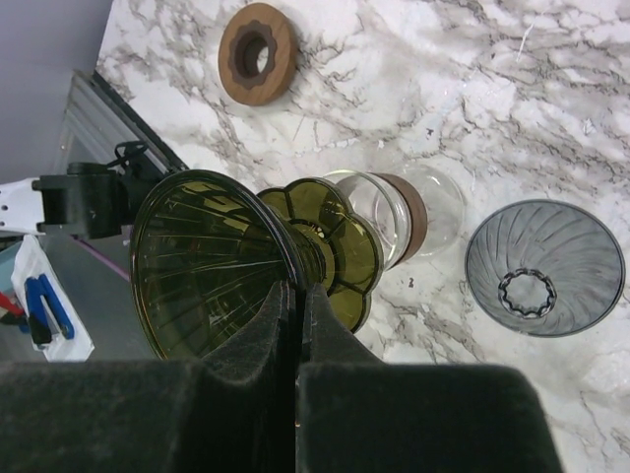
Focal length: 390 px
(1) Looking at this photo, would you say the spot at (191, 175) is nearer to the camera than the spot at (537, 139)? Return a boolean.
Solution: true
(2) Report the depth difference of the spot at (354, 98) with respect to the spot at (584, 104).
Solution: 97 mm
(3) Need to know the nearer one: the spot at (566, 167) or the spot at (27, 200).
Solution: the spot at (566, 167)
(4) What's the depth to the spot at (277, 31)?
Solution: 377 mm
(5) Can you measure the spot at (27, 200) to the spot at (277, 31)?
Solution: 321 mm
